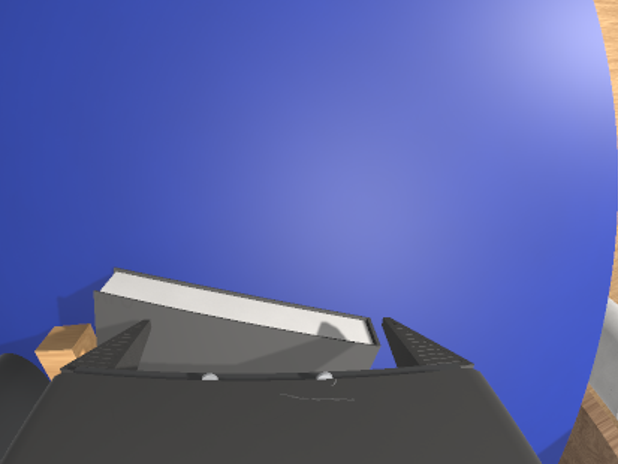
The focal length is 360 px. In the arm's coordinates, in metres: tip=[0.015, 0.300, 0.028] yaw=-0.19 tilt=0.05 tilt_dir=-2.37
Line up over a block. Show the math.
Block: at (65, 346)
Going straight down, the gripper lands at: (267, 291)
Offset right in the image: about -0.110 m
Offset up in the image: about -0.023 m
Image right, in the arm's axes = (cos(yaw), sin(yaw)) = (cos(-0.19), sin(-0.19)) = (0.982, -0.189)
Image up, in the arm's axes = (-sin(yaw), cos(yaw)) = (0.189, 0.982)
Move = offset right * image right + offset up * image up = -0.110 * (0.982, -0.189) + (-0.023) * (0.189, 0.982) = (-0.112, -0.002) m
New position = tip + move = (0.015, 0.300) + (-0.112, -0.002) = (-0.097, 0.298) m
Length of the move = sqrt((-0.112)^2 + (-0.002)^2) = 0.112 m
Lined up before the move (within 0.02 m)? 0.112 >= 0.02, so no
